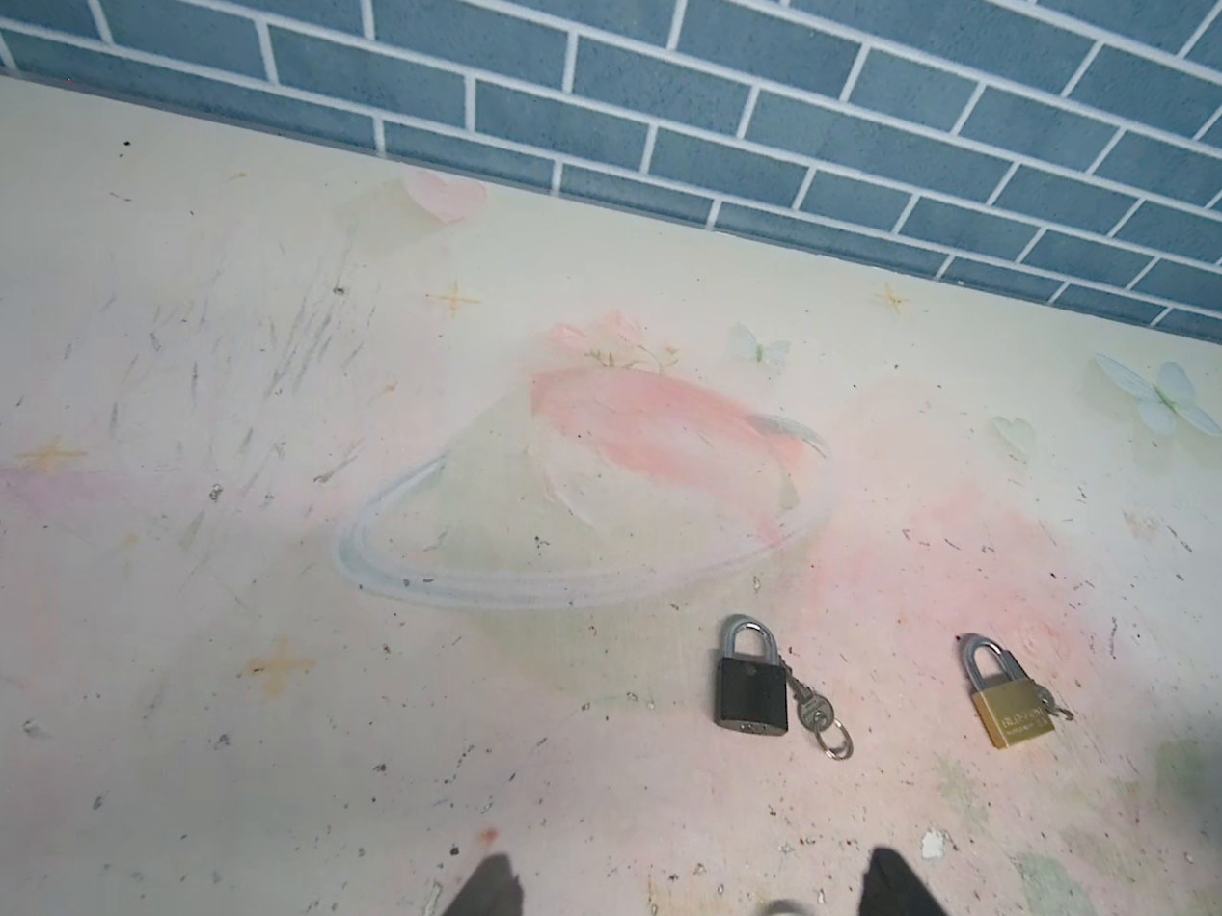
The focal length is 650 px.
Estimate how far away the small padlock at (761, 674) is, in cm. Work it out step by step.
Actual size ~ 3.4 cm
Edges: (717, 674), (787, 674)
Size in the image = 787 - 717 = 70 px
Distance = focal length * actual size / size in the image = 650 * 3.4 / 70 = 31.6 cm
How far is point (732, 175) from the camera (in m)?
0.502
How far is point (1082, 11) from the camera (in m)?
0.424
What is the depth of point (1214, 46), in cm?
44.6
